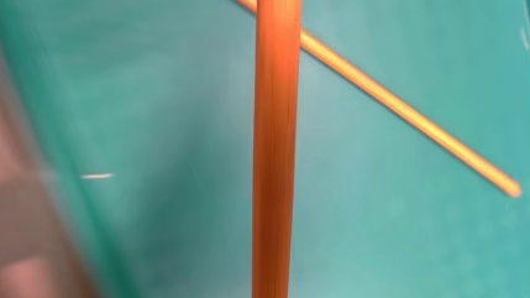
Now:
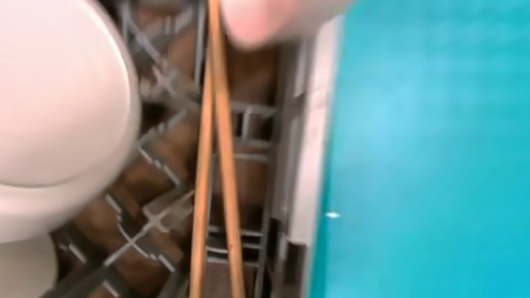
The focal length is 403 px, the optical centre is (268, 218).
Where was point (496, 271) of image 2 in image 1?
[318, 175]
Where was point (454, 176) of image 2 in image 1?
[229, 88]
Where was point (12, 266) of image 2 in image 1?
out of view
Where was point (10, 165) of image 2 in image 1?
out of view
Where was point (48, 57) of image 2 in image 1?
out of view
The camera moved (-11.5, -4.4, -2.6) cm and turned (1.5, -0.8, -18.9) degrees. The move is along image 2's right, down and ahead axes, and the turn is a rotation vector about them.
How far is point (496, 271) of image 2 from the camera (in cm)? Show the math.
Match in image 1: (318, 175)
Lens distortion: small
With the camera's turn undone = (318, 175) rotated by (-1.5, 0.8, 18.9) degrees = (333, 205)
Disparity in x = 333 − 496 = -163 px
Pixels from centre = 333 − 268 = 65 px
Depth = (focal length × move right − pixels from centre × move ahead) / disparity = (403 × (-11.5) − 65 × (-2.6)) / (-163) = (-4634.5 − (-169)) / (-163) = -4465.5 / (-163) = 27.4 cm
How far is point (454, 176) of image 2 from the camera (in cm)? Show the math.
Match in image 1: (229, 88)
Lens distortion: small
With the camera's turn undone = (229, 88) rotated by (-1.5, 0.8, 18.9) degrees = (277, 95)
Disparity in x = 277 − 454 = -177 px
Pixels from centre = 277 − 268 = 9 px
Depth = (focal length × move right − pixels from centre × move ahead) / disparity = (403 × (-11.5) − 9 × (-2.6)) / (-177) = (-4634.5 − (-23.4)) / (-177) = -4611.1 / (-177) = 26.1 cm
